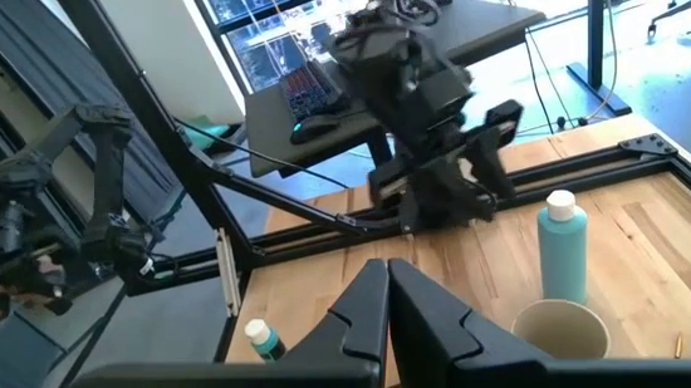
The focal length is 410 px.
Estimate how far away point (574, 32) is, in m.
3.124
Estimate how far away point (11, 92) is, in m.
2.211
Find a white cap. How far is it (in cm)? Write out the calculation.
Position in the image: (562, 205)
Edge pixels: (560, 190), (560, 221)
Size in the image = 221 - 190 = 31 px
True size ≈ 3.3 cm
Distance = focal length · true size / size in the image = 410 · 3.3 / 31 = 43.6 cm
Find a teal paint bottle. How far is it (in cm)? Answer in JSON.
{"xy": [265, 342], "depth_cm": 52.2}
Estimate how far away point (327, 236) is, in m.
0.760
